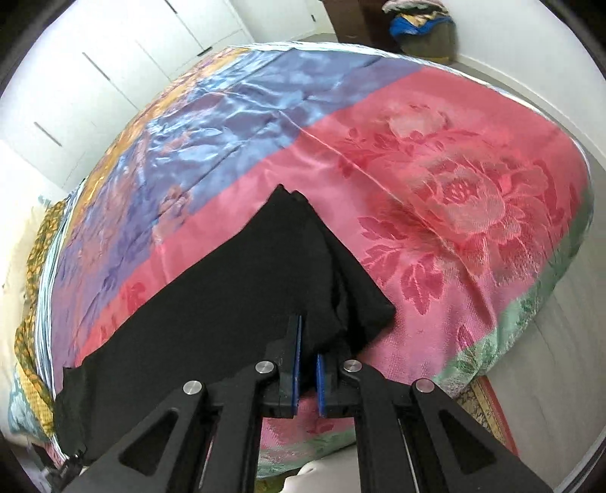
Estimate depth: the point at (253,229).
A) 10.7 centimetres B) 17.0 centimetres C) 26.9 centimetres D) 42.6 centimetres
B

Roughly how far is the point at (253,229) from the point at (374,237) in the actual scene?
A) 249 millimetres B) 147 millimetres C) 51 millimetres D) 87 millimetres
D

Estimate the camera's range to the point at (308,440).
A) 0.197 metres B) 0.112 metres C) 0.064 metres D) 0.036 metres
B

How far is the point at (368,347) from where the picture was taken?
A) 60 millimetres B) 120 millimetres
B

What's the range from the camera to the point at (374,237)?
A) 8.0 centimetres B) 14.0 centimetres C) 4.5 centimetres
B

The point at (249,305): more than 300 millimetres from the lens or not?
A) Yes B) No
B

